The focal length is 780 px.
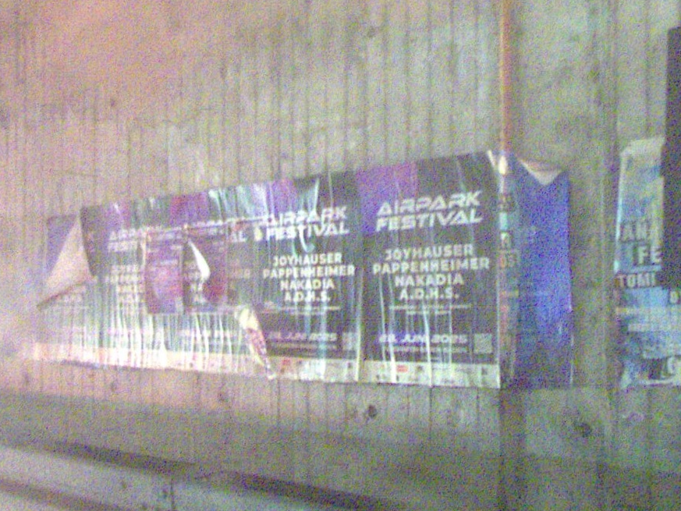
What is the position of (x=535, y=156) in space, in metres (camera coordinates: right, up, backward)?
(0.69, 0.34, -2.84)

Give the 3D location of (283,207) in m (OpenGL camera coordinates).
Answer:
(-0.25, 0.20, -3.38)

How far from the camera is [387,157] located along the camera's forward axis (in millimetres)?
3107

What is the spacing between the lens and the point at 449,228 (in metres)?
2.90

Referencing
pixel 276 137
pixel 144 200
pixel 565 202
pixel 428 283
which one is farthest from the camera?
pixel 144 200

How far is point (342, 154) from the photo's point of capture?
10.5ft

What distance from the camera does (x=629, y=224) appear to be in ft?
8.46

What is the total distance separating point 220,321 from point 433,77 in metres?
1.44

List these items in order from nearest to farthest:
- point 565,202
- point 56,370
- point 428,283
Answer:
point 565,202 → point 428,283 → point 56,370

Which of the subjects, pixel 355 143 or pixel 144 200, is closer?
pixel 355 143

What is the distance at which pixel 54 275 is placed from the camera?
4.28m

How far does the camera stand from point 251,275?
353 centimetres

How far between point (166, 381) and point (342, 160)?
139 centimetres

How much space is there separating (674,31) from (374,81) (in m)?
1.10

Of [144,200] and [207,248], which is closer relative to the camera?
[207,248]

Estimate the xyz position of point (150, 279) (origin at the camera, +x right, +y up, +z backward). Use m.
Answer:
(-0.95, -0.12, -3.85)

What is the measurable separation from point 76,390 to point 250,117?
183cm

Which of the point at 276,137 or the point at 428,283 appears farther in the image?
the point at 276,137

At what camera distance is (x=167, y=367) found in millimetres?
3798

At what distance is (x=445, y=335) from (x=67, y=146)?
2.57 m

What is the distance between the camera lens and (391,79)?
3140 mm

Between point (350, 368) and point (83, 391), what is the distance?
1761 mm

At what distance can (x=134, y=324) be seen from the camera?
156 inches
